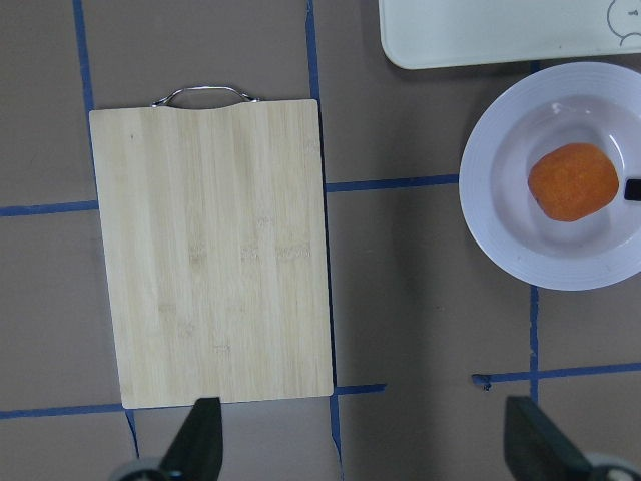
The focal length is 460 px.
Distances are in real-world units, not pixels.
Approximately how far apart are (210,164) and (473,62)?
30.4cm

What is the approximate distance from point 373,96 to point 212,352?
33.6cm

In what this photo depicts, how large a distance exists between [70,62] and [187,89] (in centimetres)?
12.5

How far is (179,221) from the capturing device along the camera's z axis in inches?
19.98

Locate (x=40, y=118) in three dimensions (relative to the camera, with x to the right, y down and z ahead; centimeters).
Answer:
(-30.1, -13.2, 49.4)

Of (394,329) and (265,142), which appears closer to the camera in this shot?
(265,142)

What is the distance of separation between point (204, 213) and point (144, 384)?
20.9 centimetres

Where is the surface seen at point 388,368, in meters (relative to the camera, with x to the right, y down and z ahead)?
(0.076, 0.148, 0.545)

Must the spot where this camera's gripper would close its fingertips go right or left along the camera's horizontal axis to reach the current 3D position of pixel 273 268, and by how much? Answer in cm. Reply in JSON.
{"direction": "left", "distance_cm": 6.7}

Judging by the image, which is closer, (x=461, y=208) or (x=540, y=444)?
(x=540, y=444)

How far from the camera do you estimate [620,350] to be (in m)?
0.551

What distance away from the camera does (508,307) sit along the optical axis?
1.767 ft

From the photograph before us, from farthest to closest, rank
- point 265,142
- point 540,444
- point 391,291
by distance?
point 391,291 > point 265,142 > point 540,444

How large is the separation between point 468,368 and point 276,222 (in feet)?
0.923

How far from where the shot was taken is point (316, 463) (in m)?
0.559

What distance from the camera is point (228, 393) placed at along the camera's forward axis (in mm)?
535

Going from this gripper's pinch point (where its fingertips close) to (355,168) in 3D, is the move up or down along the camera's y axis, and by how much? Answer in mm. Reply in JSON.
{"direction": "up", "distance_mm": 139}

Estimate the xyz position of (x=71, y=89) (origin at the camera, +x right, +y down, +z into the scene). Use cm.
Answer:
(-26.6, -16.2, 49.1)

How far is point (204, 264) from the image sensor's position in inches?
20.25

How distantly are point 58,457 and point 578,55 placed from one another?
0.753 meters

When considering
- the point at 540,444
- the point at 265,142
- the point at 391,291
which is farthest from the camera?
the point at 391,291

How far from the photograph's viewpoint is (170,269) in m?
0.514

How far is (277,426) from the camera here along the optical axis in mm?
550

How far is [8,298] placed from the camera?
52.0 cm

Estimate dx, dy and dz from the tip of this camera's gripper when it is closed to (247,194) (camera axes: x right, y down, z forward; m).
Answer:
(-0.094, -0.109, 0.346)

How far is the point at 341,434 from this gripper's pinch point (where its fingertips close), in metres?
0.430
